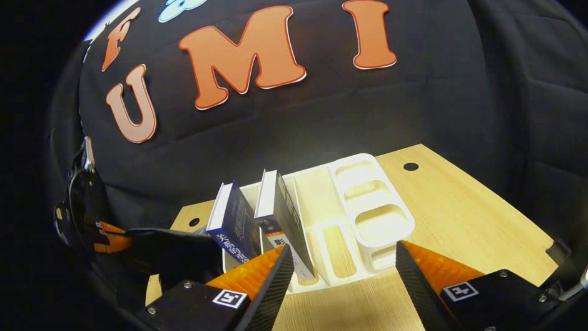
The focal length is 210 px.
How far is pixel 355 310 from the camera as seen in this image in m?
0.276

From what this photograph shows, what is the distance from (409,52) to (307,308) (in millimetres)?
877

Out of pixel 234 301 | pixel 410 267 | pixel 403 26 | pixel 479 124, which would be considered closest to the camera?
pixel 234 301

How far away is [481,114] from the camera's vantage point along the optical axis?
1.948 ft

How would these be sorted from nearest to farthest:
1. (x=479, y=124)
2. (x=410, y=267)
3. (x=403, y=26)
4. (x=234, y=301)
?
1. (x=234, y=301)
2. (x=410, y=267)
3. (x=403, y=26)
4. (x=479, y=124)

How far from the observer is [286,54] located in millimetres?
510

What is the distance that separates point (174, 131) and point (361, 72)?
2.270ft

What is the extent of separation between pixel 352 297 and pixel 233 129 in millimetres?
639

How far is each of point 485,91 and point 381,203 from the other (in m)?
0.839

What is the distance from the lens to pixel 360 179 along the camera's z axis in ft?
1.300

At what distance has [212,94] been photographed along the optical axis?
567 mm

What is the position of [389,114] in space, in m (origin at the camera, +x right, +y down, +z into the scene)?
(0.339, -0.215, 0.646)

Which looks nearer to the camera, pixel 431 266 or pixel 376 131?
pixel 431 266

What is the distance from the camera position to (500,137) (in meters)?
0.559

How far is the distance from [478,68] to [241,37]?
936 mm

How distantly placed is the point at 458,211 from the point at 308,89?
0.599 metres

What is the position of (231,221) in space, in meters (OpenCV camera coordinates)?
(-0.110, 0.106, 0.318)

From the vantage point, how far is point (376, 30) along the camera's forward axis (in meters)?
0.458

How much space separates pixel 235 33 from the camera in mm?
455

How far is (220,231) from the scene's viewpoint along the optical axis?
0.276 m

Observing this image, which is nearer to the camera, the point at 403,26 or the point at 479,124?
the point at 403,26

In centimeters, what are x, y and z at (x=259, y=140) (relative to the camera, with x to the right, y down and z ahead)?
(-12.1, -9.7, 68.9)

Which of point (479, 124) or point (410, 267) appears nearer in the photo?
point (410, 267)
